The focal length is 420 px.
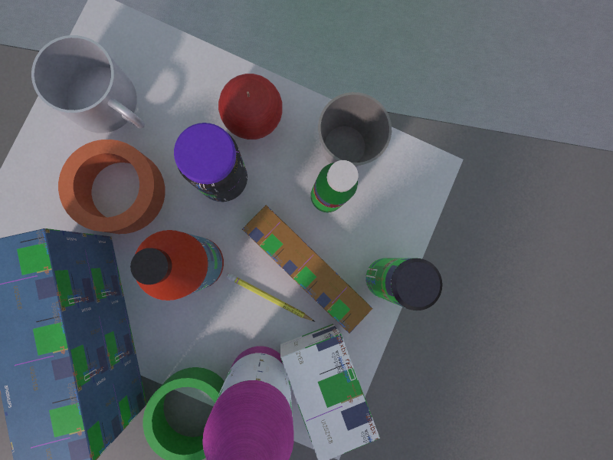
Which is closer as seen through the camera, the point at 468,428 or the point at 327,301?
the point at 327,301

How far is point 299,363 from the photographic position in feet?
1.531

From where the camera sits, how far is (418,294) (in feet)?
1.374

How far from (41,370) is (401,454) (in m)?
0.429

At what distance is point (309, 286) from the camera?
508mm

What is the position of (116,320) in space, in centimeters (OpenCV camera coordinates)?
(-22.3, 10.7, 49.1)

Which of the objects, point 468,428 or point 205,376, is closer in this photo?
point 205,376

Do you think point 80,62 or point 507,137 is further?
point 507,137

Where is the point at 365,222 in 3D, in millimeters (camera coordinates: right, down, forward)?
(79, -10, 556)

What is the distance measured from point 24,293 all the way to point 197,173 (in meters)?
0.188

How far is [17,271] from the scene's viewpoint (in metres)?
0.378

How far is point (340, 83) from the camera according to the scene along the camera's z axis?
1.417m

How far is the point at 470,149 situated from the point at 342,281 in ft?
0.849

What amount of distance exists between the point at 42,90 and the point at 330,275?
1.301ft

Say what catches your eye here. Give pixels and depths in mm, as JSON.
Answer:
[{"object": "box", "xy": [307, 268], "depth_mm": 509}, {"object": "cup", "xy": [354, 129], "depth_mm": 559}, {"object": "mug", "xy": [83, 83], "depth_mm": 541}]

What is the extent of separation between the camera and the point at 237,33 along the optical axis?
1.406 metres

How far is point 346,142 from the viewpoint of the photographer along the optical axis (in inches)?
21.95

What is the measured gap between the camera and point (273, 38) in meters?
1.413
